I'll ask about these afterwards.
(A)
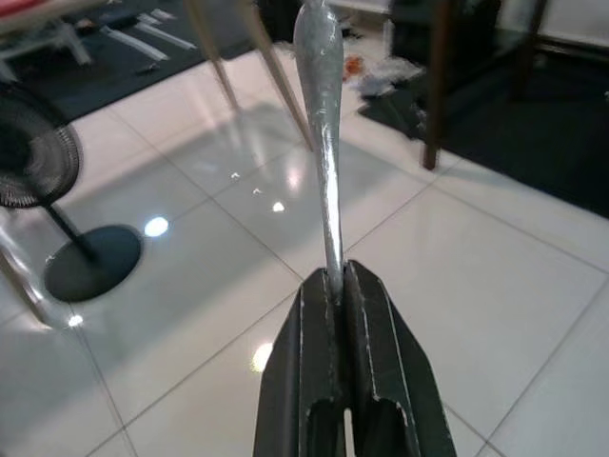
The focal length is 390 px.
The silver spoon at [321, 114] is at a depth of 4.7 inches.
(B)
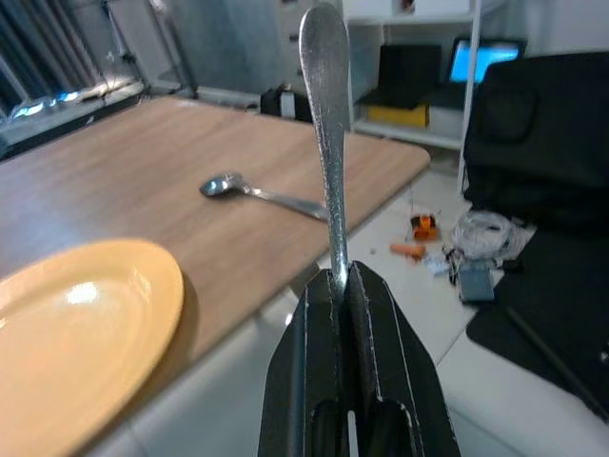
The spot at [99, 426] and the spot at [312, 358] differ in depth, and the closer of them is the spot at [312, 358].
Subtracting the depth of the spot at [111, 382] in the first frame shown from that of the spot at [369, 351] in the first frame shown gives -32.6 inches.
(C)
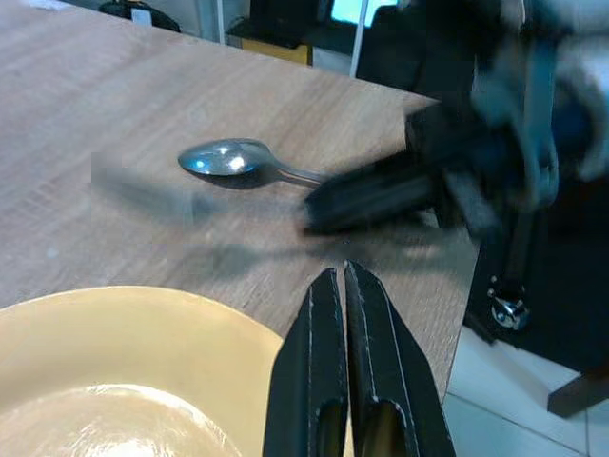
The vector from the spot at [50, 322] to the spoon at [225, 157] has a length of 5.2 inches.
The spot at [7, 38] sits 14.0 inches from the camera.
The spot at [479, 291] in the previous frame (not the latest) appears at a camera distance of 39.0 inches.
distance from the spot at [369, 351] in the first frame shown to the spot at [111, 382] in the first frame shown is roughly 40.0 inches
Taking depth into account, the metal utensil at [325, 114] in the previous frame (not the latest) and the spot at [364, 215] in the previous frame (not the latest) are 8.5 inches apart.
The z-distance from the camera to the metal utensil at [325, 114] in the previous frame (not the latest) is 4.4 inches.
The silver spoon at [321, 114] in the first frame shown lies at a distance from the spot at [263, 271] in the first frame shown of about 37.5 inches.
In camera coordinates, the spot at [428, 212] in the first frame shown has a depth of 43.5 inches.
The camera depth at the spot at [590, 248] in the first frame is 36.9 inches.
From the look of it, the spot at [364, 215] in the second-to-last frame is 12.7 inches from the camera.
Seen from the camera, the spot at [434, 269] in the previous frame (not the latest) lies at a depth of 44.1 inches.
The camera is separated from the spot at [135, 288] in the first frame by 42.8 inches.
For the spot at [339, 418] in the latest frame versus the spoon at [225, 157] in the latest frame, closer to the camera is the spot at [339, 418] in the latest frame.
